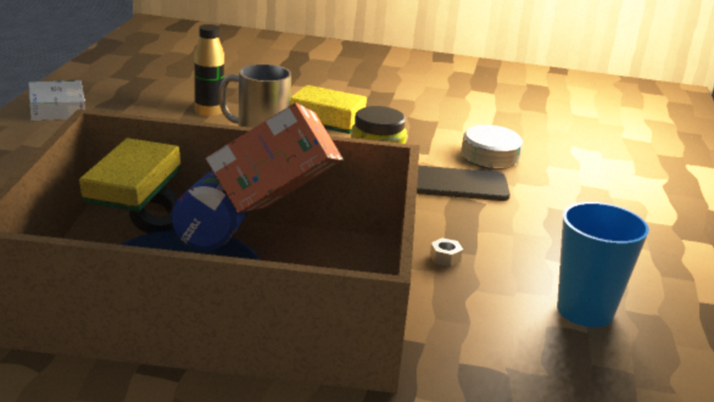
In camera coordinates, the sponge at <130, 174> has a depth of 0.979 m.
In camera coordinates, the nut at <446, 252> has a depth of 1.056 m.
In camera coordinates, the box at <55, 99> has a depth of 1.343 m.
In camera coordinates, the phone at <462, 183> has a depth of 1.243 m.
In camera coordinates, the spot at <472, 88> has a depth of 1.603 m.
